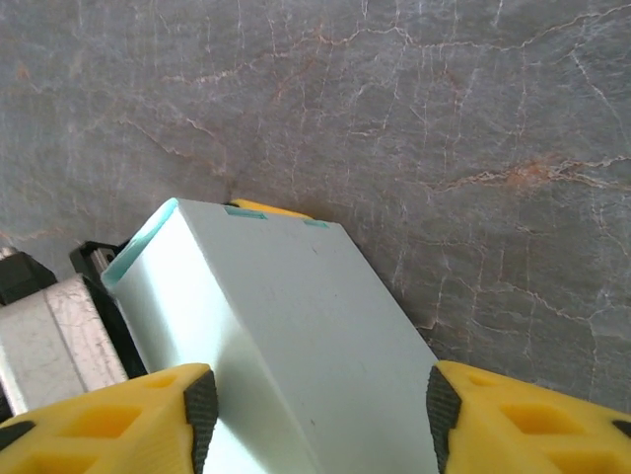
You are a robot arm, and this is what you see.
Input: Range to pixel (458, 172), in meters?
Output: 0.161 m.
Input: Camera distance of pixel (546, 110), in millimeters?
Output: 144 mm.
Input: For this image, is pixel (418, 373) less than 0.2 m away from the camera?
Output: Yes.
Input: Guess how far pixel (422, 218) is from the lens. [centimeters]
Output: 17.1 cm.
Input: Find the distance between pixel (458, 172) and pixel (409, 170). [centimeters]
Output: 2.1 cm.
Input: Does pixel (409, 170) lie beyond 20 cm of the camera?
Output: No.
